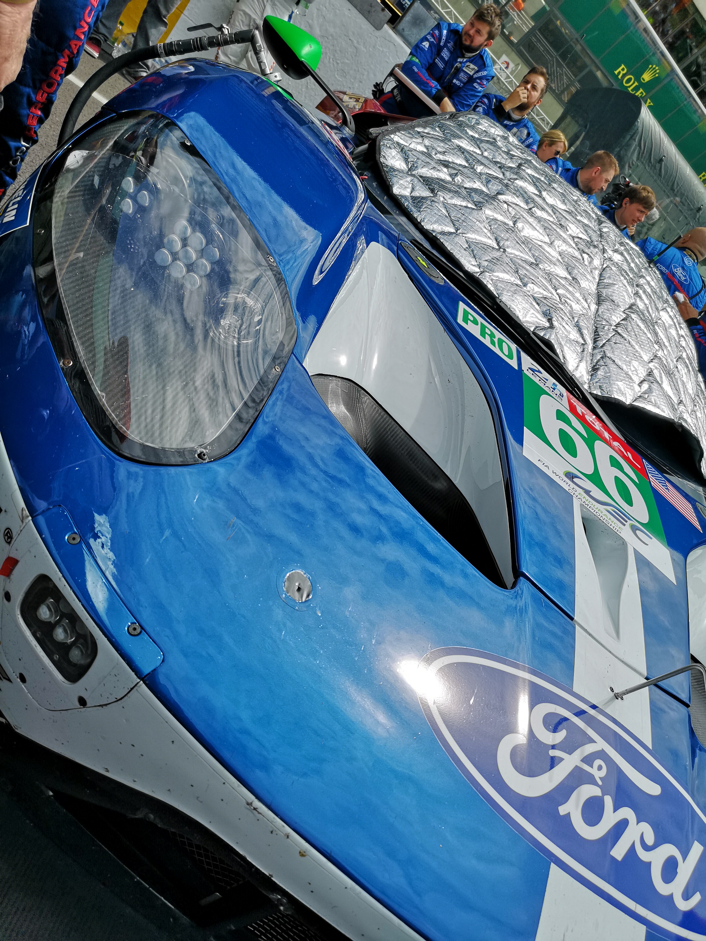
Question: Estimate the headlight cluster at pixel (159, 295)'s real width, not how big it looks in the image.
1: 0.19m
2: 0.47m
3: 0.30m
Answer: 2

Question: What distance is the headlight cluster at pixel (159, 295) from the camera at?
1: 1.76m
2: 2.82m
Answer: 1

